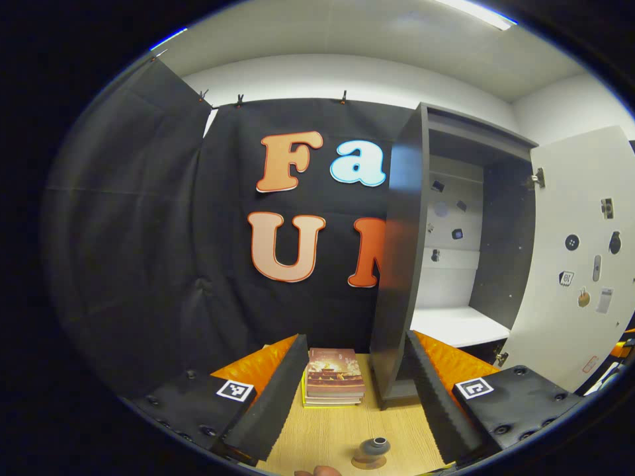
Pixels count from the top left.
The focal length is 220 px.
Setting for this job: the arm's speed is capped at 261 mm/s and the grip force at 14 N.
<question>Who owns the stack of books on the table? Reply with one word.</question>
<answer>Unknown</answer>
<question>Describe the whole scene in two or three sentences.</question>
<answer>A wide-angle view looks past two black and orange gripper fingers at a wooden table with a stack of books and a small grey round object on it. Behind it, large colourful letters hang on a black cloth. On the right stands a dark grey cabinet with its door open, showing a pale interior and small items stuck inside and on the door.</answer>
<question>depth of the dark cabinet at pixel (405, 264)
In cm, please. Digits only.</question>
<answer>43.5</answer>
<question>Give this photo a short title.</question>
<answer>Gripper Facing an Open Cabinet</answer>
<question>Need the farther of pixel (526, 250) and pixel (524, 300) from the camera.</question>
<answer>pixel (526, 250)</answer>
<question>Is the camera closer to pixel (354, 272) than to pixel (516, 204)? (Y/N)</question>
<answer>N</answer>
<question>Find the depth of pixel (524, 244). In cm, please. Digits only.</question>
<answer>37.9</answer>
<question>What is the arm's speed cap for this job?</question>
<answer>261 mm/s</answer>
